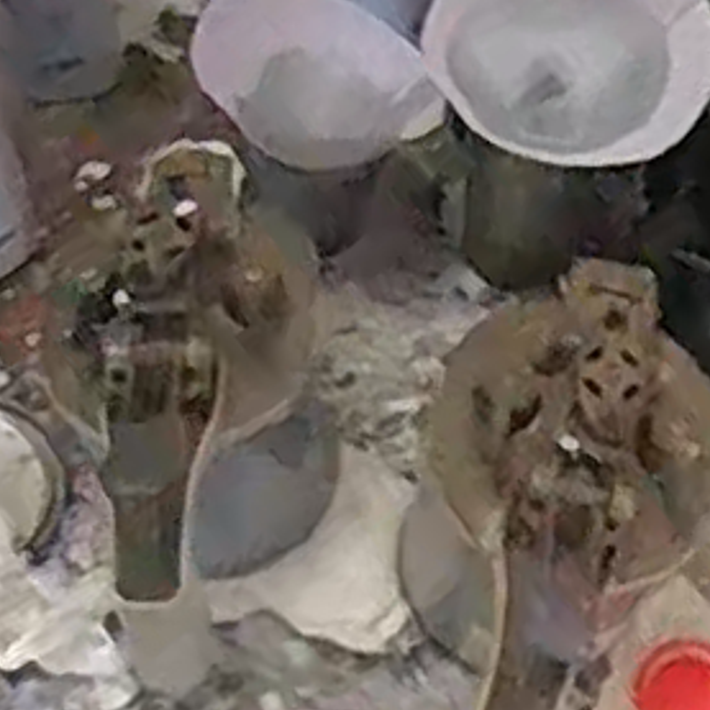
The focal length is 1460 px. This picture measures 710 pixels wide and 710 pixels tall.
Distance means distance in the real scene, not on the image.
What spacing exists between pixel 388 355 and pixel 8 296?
194 mm

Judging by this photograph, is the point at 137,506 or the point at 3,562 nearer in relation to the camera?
the point at 137,506

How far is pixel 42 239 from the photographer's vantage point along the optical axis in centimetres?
75.0

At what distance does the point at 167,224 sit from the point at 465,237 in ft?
0.801

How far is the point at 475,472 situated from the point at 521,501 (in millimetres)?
27

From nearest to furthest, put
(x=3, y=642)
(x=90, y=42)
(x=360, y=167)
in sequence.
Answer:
(x=3, y=642) → (x=360, y=167) → (x=90, y=42)

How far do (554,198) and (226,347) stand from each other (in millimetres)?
247

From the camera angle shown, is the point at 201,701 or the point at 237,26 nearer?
the point at 201,701

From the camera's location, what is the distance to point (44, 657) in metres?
0.632

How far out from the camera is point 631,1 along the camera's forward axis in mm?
632

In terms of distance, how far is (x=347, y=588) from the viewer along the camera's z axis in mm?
659

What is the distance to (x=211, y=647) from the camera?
64.7 centimetres

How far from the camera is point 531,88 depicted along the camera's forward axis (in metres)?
0.669

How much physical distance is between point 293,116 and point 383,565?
23.0cm

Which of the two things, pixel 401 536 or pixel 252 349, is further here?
pixel 401 536

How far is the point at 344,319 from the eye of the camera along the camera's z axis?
738mm

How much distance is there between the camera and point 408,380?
2.401 feet

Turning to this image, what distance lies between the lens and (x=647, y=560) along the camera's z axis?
0.536 metres

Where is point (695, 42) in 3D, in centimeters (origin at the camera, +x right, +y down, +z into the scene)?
(14.8, -13.6, 62.9)

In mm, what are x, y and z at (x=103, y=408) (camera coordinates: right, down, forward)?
(-92, 20, 537)

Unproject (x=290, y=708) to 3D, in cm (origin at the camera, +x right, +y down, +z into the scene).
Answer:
(-2.8, 15.3, 64.4)

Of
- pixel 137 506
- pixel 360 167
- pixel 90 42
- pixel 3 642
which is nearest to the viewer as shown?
pixel 137 506

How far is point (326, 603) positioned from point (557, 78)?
260 millimetres
